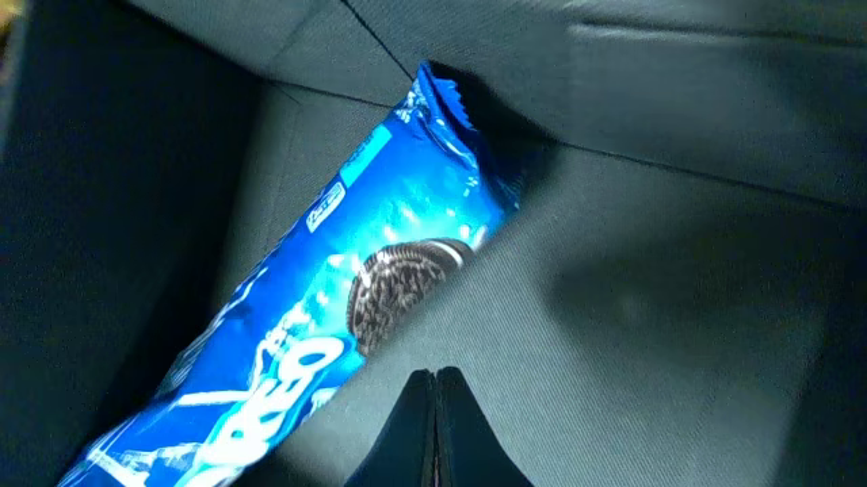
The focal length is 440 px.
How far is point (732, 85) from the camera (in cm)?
6.8
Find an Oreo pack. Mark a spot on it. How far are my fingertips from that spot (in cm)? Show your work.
Where the fingertips would meet: pixel (428, 402), depth ≈ 9.5 cm
Oreo pack: pixel (411, 207), depth ≈ 10.1 cm
Forward = object depth - fingertip depth = 10.1 - 9.5 = 0.6 cm
Right of the fingertips ≈ -0.4 cm
Down from the fingertips ≈ -4.3 cm
Distance = sqrt(forward^2 + right^2 + down^2) = sqrt(0.6^2 + (-0.4)^2 + (-4.3)^2) = 4.4 cm
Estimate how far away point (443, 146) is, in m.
0.098
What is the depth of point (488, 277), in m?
0.140
